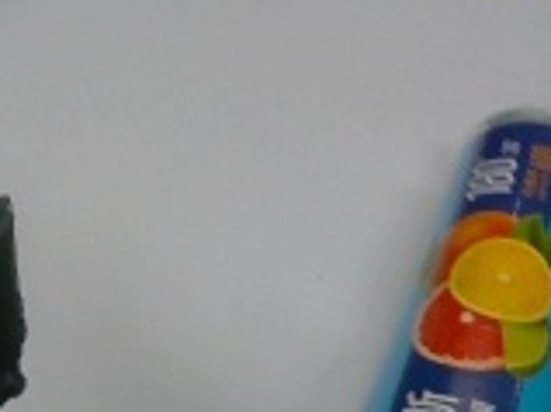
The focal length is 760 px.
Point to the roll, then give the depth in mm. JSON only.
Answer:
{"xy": [490, 365], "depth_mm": 213}

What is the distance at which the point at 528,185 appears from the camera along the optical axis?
0.872 ft

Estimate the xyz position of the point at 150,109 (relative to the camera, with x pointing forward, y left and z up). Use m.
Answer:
(0.345, 0.058, 0.045)

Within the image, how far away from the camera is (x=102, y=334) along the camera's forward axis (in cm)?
26.6

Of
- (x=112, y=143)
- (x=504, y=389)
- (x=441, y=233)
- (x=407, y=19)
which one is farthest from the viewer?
(x=407, y=19)

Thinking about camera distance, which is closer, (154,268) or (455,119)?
(154,268)

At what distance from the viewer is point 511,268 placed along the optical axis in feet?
0.79

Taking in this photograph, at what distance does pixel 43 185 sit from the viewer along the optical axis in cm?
30.6

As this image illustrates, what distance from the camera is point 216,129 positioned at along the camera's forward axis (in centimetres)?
34.3

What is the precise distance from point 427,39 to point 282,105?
10.6 cm

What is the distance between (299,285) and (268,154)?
7.1cm

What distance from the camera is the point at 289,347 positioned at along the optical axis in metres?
0.28

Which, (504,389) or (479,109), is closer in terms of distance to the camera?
(504,389)

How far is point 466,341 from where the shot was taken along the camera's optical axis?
0.725 feet

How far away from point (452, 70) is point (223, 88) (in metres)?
0.12

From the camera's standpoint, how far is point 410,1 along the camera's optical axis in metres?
0.44

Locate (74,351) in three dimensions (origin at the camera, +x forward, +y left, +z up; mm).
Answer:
(260, 70, -51)

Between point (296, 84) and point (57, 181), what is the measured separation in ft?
0.42
